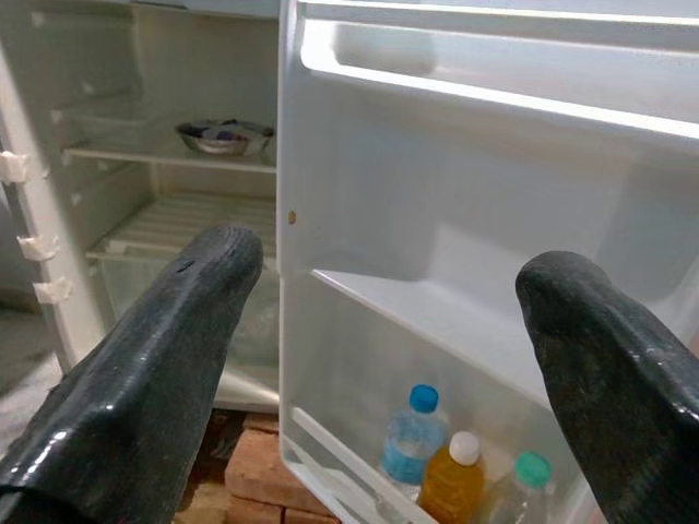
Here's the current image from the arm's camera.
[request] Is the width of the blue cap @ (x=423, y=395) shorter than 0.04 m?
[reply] yes
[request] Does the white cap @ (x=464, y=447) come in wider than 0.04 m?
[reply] no
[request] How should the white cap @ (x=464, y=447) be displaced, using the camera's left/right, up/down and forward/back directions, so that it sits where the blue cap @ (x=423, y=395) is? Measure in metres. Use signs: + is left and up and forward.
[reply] 0.037, 0.044, 0.025
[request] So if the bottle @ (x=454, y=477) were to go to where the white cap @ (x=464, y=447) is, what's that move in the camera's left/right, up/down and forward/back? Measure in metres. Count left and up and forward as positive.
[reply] -0.009, 0.032, -0.004
